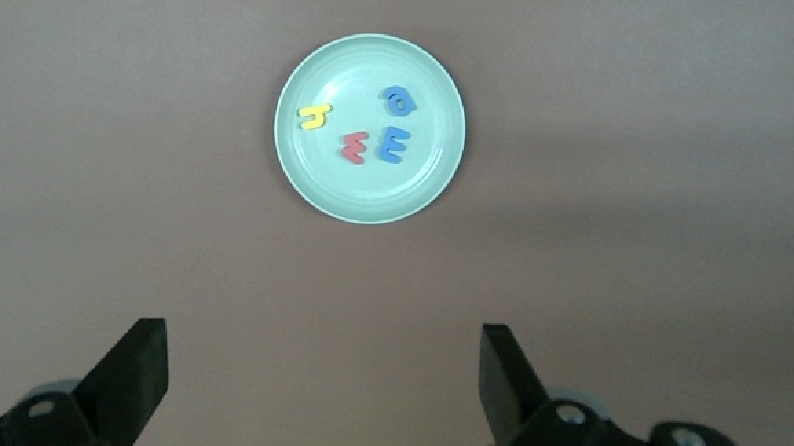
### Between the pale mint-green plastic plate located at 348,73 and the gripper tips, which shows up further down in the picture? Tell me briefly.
The gripper tips are further down in the picture.

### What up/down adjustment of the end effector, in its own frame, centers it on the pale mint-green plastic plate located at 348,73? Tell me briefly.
Go 10.7 cm up.

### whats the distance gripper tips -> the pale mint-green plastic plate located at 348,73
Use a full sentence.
The pale mint-green plastic plate located at 348,73 lies roughly 43.6 cm from the fingertips.

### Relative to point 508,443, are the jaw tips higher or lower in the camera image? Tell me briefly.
The jaw tips are higher in the camera image.

